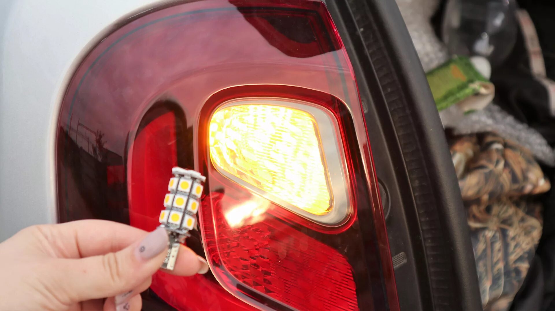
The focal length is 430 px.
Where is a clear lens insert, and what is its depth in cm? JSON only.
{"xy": [281, 155], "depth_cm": 35.3}
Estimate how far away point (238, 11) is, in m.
0.364
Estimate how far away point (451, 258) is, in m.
0.399
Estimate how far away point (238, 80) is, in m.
0.349
